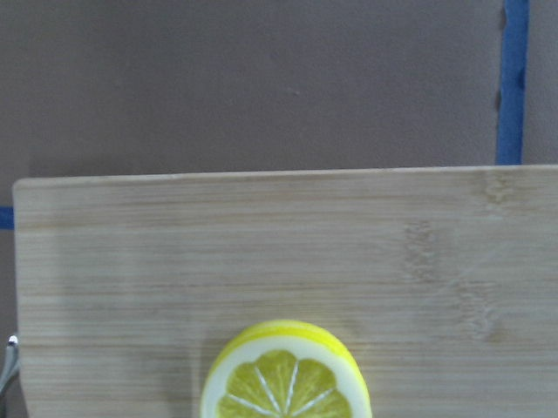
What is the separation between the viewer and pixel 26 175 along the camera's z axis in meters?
0.174

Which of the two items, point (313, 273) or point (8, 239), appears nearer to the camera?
point (313, 273)

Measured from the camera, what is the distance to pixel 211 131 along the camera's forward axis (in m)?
0.169

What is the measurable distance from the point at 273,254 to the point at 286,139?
0.049 meters

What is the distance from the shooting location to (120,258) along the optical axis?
0.506 ft

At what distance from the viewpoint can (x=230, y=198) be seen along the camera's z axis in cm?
15.2

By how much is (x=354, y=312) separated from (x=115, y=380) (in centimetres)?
9.6

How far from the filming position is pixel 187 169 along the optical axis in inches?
6.71

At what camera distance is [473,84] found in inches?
6.42

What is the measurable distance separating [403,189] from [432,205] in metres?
0.012

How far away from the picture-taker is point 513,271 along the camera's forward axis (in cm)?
14.8

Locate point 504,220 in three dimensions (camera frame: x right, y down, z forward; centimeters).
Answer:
(8.2, 0.5, 14.7)

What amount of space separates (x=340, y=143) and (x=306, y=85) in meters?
0.028

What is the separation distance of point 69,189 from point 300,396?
0.373 ft

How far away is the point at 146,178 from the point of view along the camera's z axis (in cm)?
15.3

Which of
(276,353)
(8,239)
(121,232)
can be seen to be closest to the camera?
(276,353)

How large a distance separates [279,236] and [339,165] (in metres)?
0.041

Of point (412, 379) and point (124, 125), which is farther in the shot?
point (124, 125)

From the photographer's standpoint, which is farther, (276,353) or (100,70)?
(100,70)

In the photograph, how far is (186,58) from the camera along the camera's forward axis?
0.169 m

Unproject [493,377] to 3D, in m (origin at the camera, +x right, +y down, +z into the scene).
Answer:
(0.080, 0.063, 0.150)

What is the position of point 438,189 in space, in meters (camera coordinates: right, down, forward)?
(0.058, -0.007, 0.148)

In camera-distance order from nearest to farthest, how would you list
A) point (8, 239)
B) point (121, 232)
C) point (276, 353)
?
point (276, 353)
point (121, 232)
point (8, 239)
